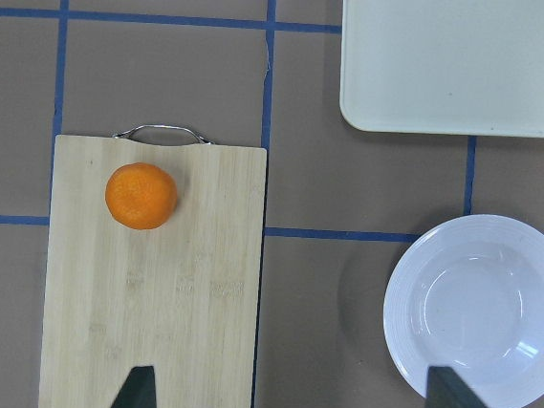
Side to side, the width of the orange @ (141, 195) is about 7.3 cm.
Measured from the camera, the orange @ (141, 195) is 44.2 cm away.
